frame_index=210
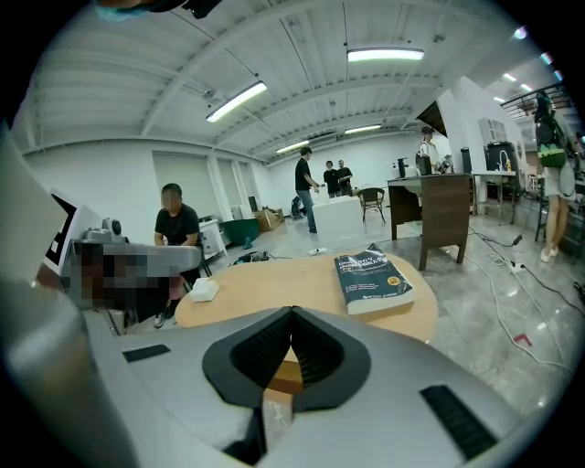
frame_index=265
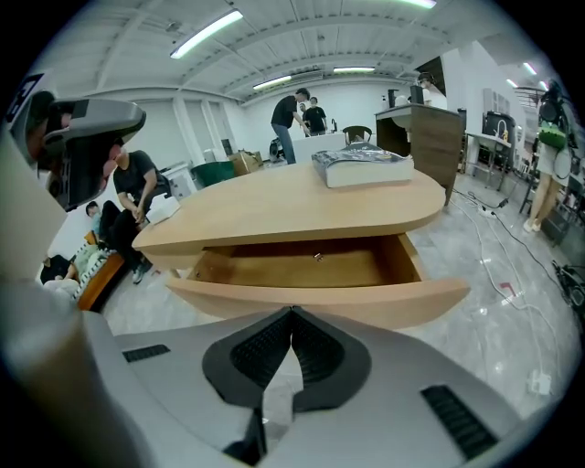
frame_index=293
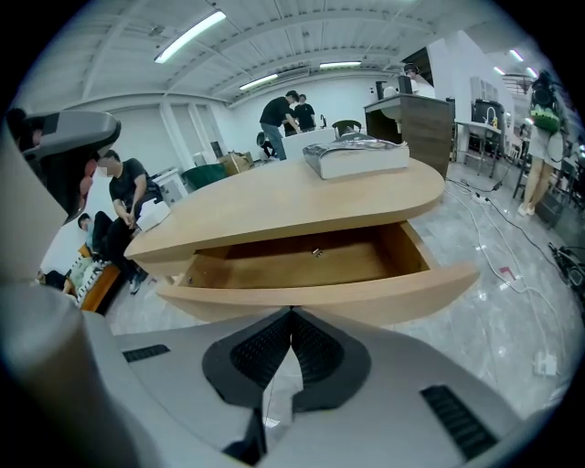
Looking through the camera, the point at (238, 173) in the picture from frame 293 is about 3.47 metres away.
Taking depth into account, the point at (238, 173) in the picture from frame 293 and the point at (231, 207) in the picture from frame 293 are 3.93 metres apart.
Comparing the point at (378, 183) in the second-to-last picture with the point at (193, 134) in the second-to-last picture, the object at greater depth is the point at (193, 134) in the second-to-last picture.
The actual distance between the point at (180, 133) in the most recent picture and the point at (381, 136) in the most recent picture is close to 3.95 metres.
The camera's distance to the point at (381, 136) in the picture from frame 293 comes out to 1.16 metres.
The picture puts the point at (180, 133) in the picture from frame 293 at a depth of 2.20 metres.
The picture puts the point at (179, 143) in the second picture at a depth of 2.21 metres.
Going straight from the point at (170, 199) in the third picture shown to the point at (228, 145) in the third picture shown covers 3.35 metres.
